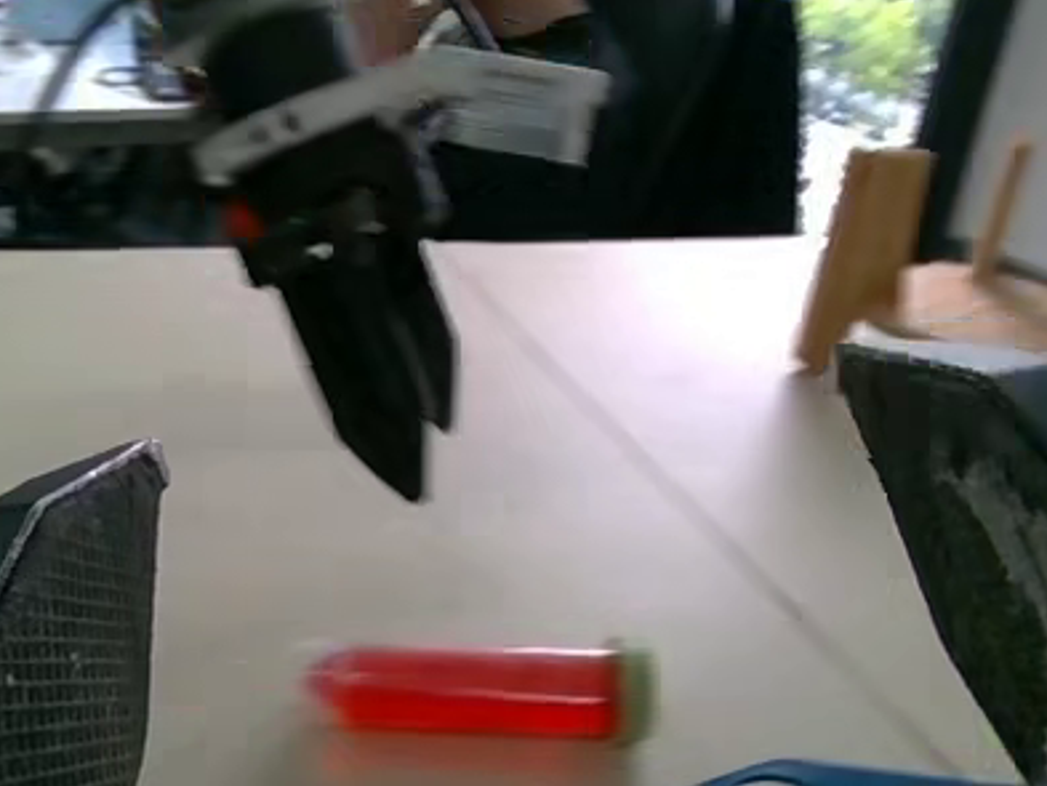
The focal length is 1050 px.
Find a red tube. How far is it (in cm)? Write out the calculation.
Pixel: (587, 694)
Endpoints: (313, 694), (646, 694)
Size in pixels = 646 - 313 = 333 px
True size: about 10.3 cm
Depth = focal length * true size / size in pixels = 1050 * 10.3 / 333 = 32.5 cm
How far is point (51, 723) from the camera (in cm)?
7.2
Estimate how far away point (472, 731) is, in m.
0.321
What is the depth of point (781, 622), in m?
0.403
